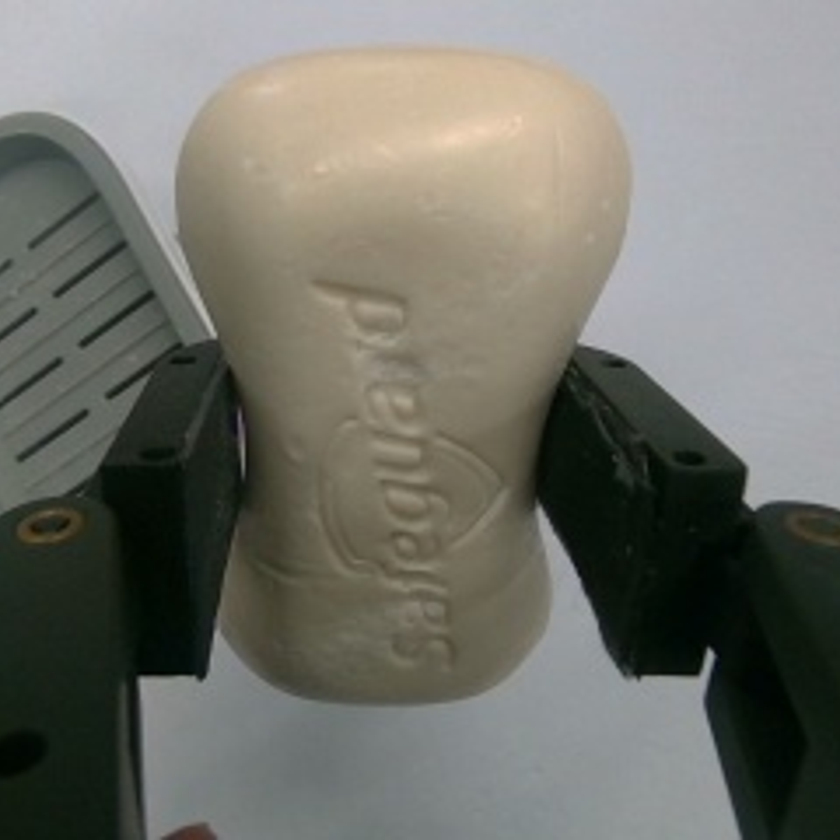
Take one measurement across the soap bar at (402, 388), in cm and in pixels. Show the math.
Physical size ≈ 8.4 cm
Edges: (402, 50), (402, 701)
Apparent size = 701 - 50 = 651 px
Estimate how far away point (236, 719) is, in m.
0.214
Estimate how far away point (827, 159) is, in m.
0.250
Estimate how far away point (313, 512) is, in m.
0.098
